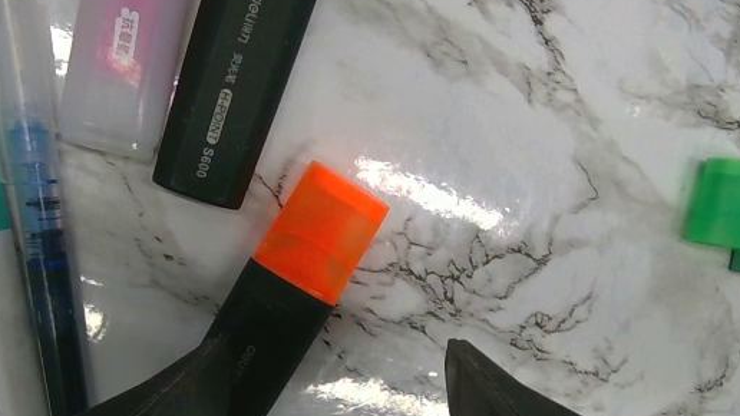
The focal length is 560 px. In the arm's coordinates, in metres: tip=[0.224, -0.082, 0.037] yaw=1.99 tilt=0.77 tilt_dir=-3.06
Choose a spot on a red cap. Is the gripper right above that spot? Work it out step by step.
Red cap: at (316, 244)
Where the gripper would land: (316, 332)
Gap right in the picture ≈ -0.006 m
Gap up in the picture ≈ 0.029 m
Picture right, in the arm's axes = (cos(yaw), sin(yaw)) = (cos(1.99), sin(1.99)) = (-0.407, 0.913)
Picture up, in the arm's axes = (-sin(yaw), cos(yaw)) = (-0.913, -0.407)
Move = gap right · picture right + gap up · picture up = -0.006 · (-0.407, 0.913) + 0.029 · (-0.913, -0.407) = (-0.024, -0.017) m
New position = tip + move = (0.224, -0.082) + (-0.024, -0.017) = (0.200, -0.099) m
Length of the move = √((-0.024)² + (-0.017)²) = 0.029 m
Lined up (within 0.02 m)? 0.029 ≥ 0.02, so no
